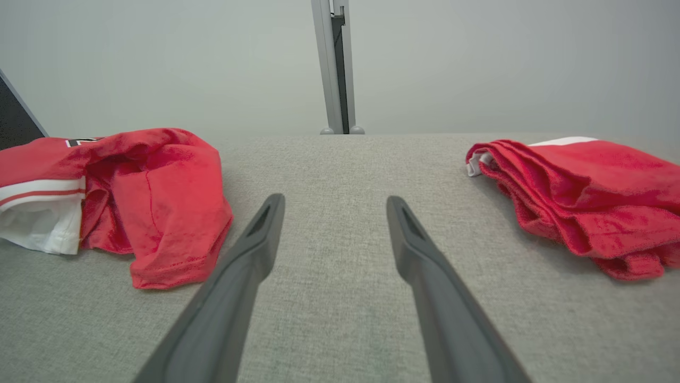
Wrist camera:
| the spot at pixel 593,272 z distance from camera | 0.15m |
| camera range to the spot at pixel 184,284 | 0.17m |
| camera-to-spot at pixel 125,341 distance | 0.15m |
